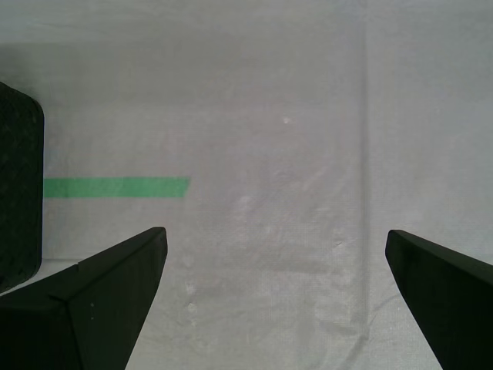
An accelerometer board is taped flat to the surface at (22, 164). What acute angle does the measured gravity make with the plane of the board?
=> 3°
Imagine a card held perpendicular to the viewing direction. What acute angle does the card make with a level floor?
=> 3°
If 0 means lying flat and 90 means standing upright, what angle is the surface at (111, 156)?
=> 0°
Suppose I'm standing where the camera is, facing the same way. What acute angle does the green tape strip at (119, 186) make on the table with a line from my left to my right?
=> 0°
